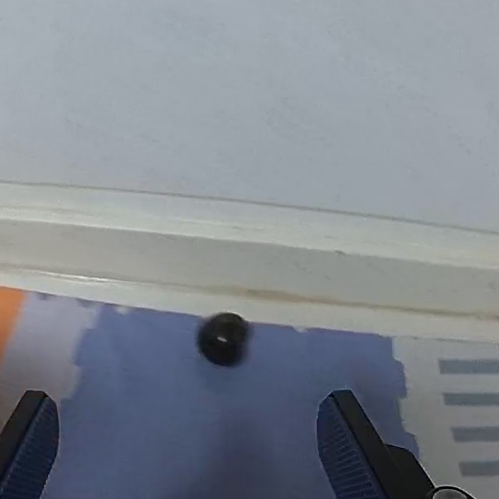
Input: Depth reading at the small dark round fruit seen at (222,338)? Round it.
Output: 28 cm
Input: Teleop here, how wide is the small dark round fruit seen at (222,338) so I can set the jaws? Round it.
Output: 3 cm
